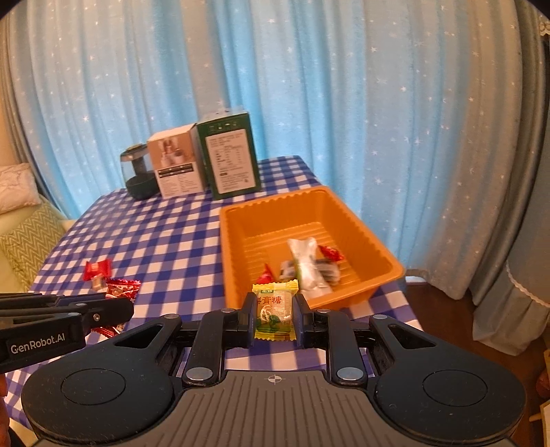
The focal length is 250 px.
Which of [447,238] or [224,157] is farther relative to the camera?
[447,238]

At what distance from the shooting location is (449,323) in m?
1.004

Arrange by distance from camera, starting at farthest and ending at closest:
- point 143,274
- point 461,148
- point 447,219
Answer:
1. point 447,219
2. point 461,148
3. point 143,274

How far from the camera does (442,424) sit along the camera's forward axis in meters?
0.034

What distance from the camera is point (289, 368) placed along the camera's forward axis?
27.0cm

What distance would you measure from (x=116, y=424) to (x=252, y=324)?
0.218 ft

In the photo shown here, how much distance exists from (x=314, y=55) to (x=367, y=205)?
59.7 cm

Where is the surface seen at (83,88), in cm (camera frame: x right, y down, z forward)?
(-85.5, -67.0, 76.7)

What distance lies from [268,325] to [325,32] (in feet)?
2.893

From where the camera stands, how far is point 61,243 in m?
0.577

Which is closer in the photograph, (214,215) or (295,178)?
(214,215)

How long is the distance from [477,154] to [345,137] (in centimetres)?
55.9

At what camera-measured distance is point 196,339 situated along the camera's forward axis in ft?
0.242

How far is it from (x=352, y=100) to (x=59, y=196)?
1649mm

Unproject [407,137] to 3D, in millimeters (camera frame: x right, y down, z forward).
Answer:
(456, -344, 746)

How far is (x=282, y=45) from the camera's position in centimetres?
62.9

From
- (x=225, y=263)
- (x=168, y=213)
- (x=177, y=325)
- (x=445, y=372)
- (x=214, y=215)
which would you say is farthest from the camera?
(x=168, y=213)

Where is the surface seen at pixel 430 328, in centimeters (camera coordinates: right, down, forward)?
(74.5, 43.1, 101.4)

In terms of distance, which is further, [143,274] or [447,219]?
[447,219]

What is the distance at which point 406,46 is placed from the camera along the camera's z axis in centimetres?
56.6

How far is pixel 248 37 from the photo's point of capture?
0.665 m

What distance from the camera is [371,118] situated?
2.470 feet

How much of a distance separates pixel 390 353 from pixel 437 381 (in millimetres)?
18
